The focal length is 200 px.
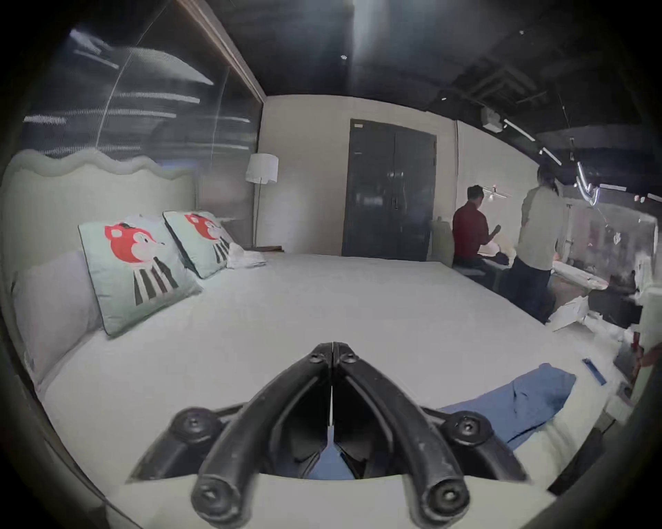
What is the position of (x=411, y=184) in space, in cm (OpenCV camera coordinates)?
(122.9, -123.4, 269.4)

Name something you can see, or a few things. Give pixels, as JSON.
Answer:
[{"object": "T-shirt", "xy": [530, 397]}]

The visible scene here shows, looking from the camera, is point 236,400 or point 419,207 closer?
point 236,400

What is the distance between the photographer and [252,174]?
1.892m

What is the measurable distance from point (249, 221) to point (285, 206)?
1.830ft

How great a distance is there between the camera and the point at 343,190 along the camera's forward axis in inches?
106.26

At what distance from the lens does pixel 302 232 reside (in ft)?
9.240

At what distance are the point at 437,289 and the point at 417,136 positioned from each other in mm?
2831

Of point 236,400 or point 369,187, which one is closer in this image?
point 236,400

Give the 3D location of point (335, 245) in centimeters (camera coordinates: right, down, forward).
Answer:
(7.0, -29.9, 290.1)

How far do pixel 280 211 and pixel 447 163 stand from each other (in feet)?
9.218

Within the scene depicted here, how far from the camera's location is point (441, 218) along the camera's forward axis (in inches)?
111.54

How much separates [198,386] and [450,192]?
359.4cm

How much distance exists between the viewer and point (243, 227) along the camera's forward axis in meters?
2.354

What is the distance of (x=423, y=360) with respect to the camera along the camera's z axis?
384 mm

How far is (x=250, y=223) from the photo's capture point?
2573 millimetres

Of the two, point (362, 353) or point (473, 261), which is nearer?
point (362, 353)

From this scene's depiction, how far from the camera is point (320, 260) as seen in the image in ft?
3.965
